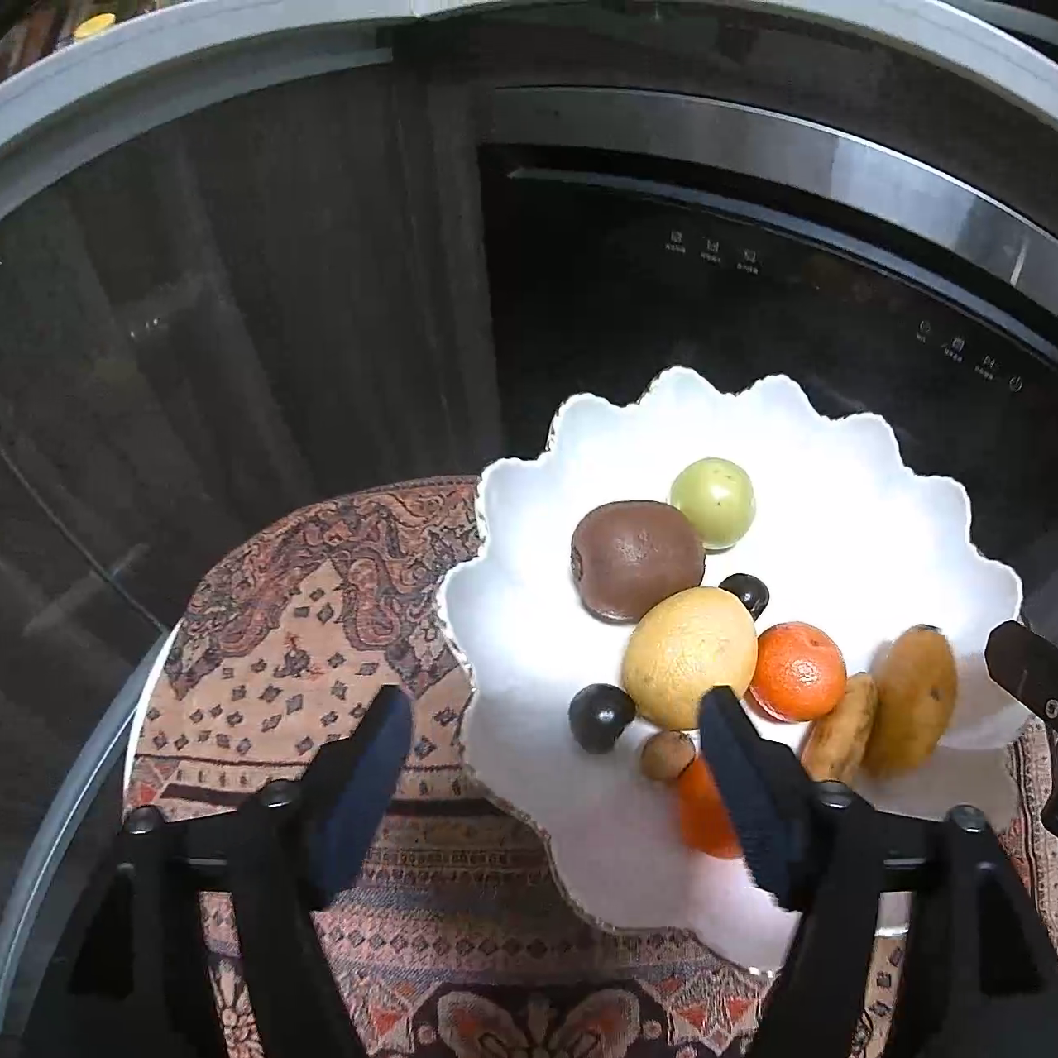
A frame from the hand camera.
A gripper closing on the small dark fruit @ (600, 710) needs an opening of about 1.0 inches.
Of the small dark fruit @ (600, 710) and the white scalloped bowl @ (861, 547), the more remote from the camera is the white scalloped bowl.
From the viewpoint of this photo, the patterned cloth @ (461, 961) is 6.5 inches away.
